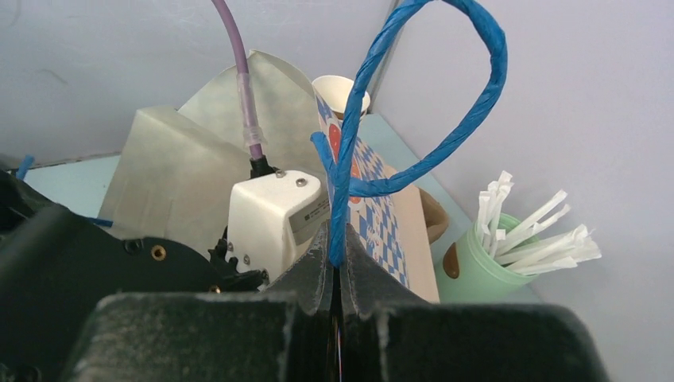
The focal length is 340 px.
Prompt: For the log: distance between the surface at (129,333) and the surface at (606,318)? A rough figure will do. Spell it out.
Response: sixty-nine centimetres

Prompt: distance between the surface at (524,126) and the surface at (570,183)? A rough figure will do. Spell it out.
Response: eleven centimetres

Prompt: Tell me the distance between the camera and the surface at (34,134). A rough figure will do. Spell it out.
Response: fifty-four centimetres

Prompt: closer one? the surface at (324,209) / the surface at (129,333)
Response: the surface at (129,333)

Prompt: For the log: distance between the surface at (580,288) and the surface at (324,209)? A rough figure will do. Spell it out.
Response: fifty-six centimetres

